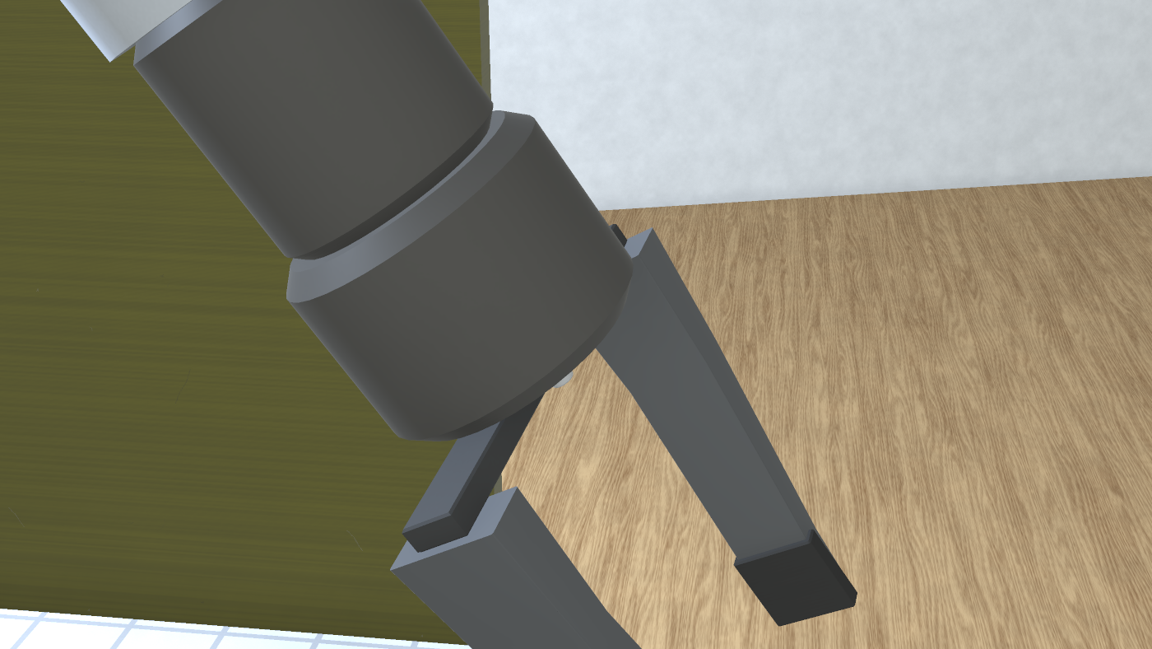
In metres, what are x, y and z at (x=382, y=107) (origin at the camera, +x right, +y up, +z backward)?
(-0.036, 0.040, -0.257)

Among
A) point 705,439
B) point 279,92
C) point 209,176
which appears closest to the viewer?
point 279,92

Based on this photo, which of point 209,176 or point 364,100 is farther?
point 209,176

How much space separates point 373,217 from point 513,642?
8.6 cm

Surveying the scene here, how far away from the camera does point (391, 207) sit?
26.2 cm

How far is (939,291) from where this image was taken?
311.3 cm

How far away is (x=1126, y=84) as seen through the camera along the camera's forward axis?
3.85 metres

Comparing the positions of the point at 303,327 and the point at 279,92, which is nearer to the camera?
the point at 279,92

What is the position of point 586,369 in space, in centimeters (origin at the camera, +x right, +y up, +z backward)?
(2.0, -8.8, -272.6)

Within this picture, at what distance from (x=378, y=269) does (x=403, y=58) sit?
4.0 centimetres

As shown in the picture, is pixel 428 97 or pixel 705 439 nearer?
pixel 428 97

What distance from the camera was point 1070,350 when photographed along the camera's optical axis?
280.2 cm

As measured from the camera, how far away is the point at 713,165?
145.82 inches

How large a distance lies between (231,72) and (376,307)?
1.99 inches

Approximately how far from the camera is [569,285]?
27.1 centimetres

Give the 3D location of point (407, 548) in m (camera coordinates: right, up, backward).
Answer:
(-0.033, -0.043, -0.268)

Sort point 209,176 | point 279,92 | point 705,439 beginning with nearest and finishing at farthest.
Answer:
1. point 279,92
2. point 705,439
3. point 209,176

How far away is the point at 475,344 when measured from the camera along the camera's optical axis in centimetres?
26.6

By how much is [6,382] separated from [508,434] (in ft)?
1.71

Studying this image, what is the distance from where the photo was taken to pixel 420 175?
0.26 m

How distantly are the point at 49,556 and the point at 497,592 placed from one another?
0.57 meters

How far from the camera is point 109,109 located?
651 mm

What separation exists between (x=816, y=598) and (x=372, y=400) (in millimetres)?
140
